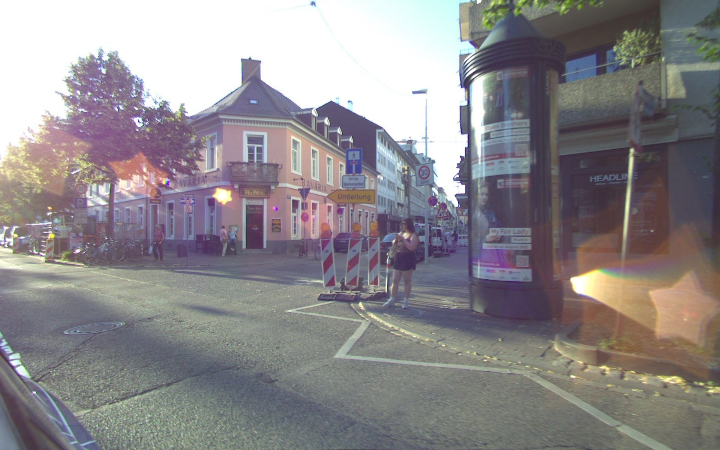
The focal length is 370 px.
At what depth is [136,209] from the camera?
105 ft

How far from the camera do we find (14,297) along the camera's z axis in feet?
28.2

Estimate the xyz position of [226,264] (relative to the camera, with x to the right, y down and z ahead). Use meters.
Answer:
(-6.36, 2.00, 18.64)

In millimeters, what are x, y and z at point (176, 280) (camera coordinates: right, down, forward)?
(-5617, 1753, 11818)

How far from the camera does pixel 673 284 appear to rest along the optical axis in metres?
8.81

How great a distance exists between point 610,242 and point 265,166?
1797 centimetres

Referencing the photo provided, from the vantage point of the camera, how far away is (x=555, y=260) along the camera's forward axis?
5.92 m

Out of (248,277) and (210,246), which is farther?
(210,246)

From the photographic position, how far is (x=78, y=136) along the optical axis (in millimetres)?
18911

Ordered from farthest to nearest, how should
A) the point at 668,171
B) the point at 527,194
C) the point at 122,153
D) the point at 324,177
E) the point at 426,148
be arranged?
1. the point at 324,177
2. the point at 122,153
3. the point at 426,148
4. the point at 668,171
5. the point at 527,194

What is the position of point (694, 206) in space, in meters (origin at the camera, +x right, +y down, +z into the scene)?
(7.81, -0.39, 8.60)

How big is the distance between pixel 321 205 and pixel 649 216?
73.5ft

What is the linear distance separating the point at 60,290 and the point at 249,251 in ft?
42.8

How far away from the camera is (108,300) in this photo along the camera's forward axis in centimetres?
834

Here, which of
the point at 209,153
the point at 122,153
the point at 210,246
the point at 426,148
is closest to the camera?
the point at 426,148

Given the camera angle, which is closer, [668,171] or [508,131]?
[508,131]

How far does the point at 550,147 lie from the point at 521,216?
3.81 ft

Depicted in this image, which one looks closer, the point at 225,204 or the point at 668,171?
the point at 668,171

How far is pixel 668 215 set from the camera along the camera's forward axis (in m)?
8.89

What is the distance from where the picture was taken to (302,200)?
25.9 meters

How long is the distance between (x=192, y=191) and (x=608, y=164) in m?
23.4

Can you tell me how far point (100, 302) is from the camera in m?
8.06

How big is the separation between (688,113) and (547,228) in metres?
6.10
